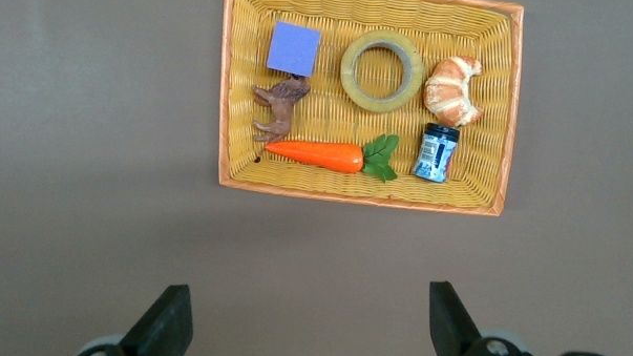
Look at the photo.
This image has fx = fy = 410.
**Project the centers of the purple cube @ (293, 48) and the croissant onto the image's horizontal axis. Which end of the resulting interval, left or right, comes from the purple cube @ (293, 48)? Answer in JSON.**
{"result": "left"}

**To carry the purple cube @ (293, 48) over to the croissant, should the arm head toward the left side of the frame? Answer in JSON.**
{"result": "no"}

